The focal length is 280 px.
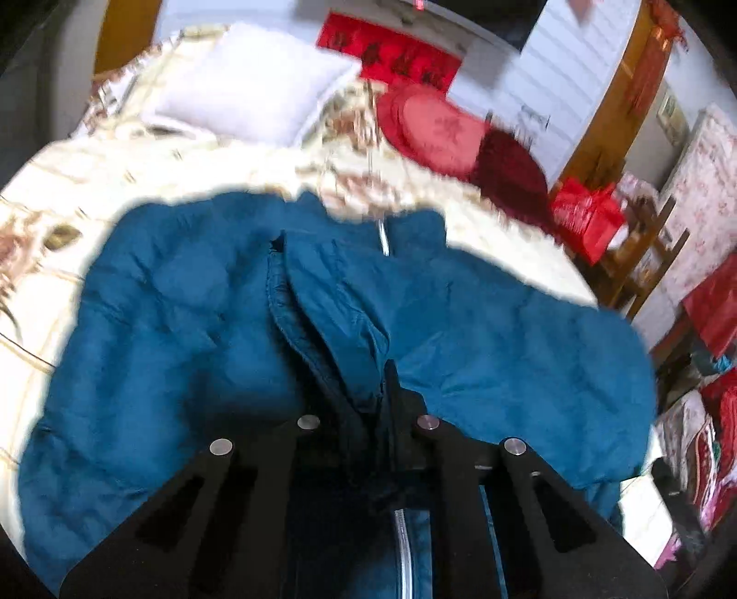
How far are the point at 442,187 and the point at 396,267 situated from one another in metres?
0.591

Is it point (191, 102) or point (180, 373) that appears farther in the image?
point (191, 102)

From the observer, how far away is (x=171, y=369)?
12.5 centimetres

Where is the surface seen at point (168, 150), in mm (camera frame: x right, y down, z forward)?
(-347, -268, 360)

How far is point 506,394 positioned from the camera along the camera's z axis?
0.186 meters

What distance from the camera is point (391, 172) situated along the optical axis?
666 mm

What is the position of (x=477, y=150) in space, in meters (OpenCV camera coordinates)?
(0.387, -0.518, 0.819)

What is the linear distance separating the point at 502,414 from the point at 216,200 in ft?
0.952

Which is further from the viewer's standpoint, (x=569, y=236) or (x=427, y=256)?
(x=569, y=236)

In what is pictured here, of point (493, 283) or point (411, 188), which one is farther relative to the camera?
point (411, 188)

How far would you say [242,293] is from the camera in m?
0.168

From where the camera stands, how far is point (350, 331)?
6.10 inches

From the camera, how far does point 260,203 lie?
23.4 cm

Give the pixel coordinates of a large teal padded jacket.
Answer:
(461, 323)

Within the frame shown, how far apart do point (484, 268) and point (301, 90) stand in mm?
558

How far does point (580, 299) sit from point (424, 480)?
67.3 centimetres

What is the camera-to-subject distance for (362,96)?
0.724 metres

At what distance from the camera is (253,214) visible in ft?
0.728
